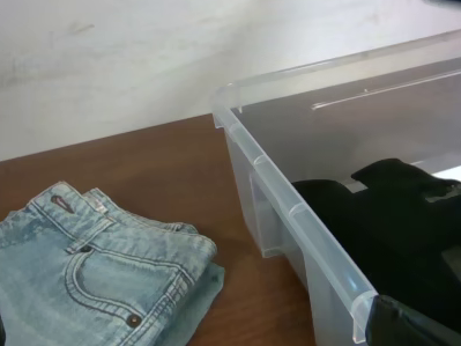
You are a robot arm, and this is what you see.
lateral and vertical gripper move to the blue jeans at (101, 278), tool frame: 7.0 cm left, 12.7 cm down
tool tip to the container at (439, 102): 39.9 cm
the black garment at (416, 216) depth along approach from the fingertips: 15.0 cm
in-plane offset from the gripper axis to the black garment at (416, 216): 15.7 cm right, 6.0 cm down
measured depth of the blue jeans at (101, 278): 30.0 cm
